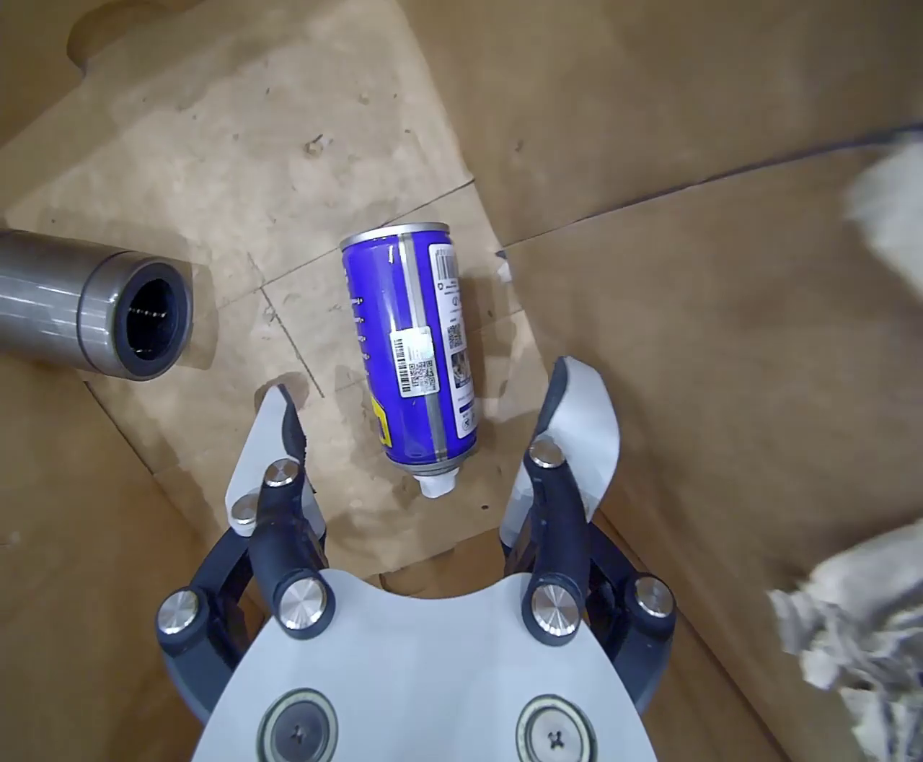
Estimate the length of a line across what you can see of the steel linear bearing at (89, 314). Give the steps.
True span ≈ 4.8 cm
Edge pixels: (79, 369), (103, 245)
Apparent span = √((103 - 79)² + (369 - 245)²) = 126 px
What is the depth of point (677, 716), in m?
0.104
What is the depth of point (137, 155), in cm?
14.7
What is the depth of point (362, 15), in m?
0.131
